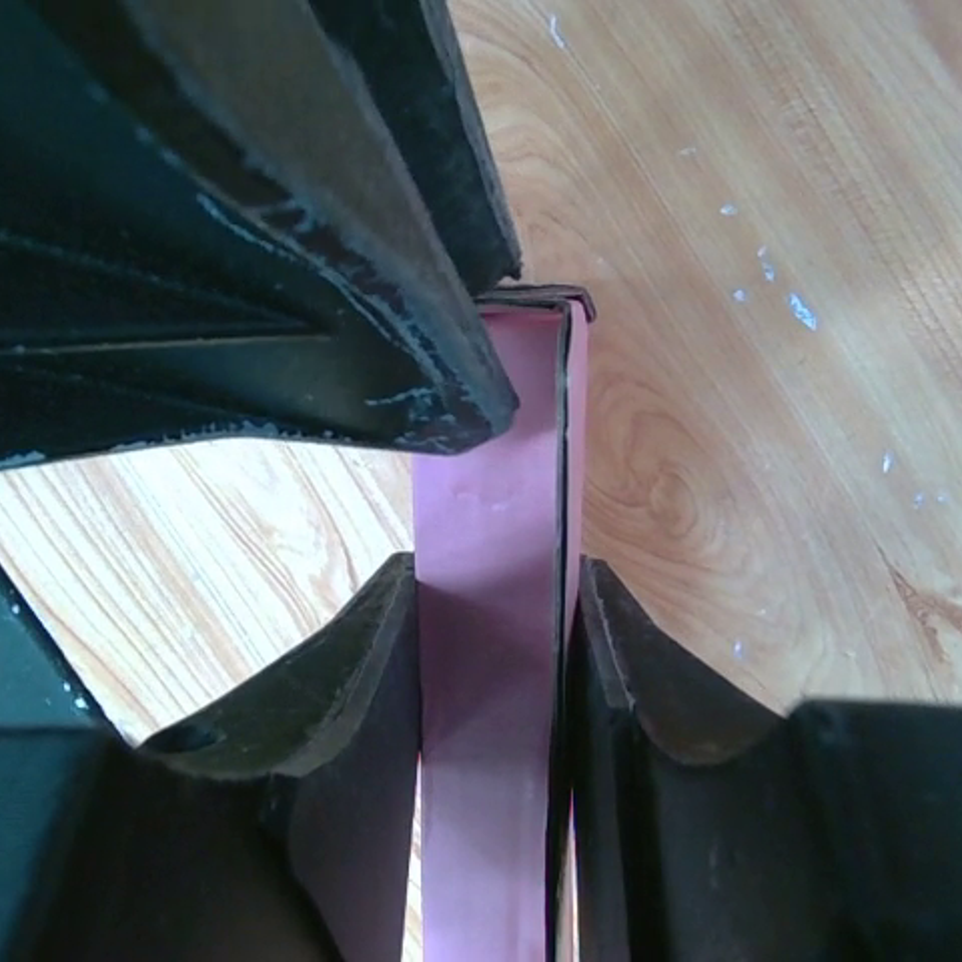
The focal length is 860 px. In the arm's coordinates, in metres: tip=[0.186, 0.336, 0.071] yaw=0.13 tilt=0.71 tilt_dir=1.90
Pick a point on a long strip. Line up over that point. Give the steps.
Long strip: pixel (498, 496)
Going straight down, the gripper lands at: (512, 508)
Gap right in the image ≈ 0.012 m
Gap up in the image ≈ 0.021 m
Image right, in the arm's axes = (cos(yaw), sin(yaw)) = (cos(0.13), sin(0.13)) = (0.992, 0.130)
Image up, in the arm's axes = (-sin(yaw), cos(yaw)) = (-0.130, 0.992)
Move = gap right × image right + gap up × image up = 0.012 × (0.992, 0.130) + 0.021 × (-0.130, 0.992) = (0.009, 0.022) m
New position = tip + move = (0.186, 0.336) + (0.009, 0.022) = (0.195, 0.358) m
Length of the move = √(0.009² + 0.022²) = 0.024 m
Lined up before moving (within 0.02 m)? 0.024 ≥ 0.02, so no
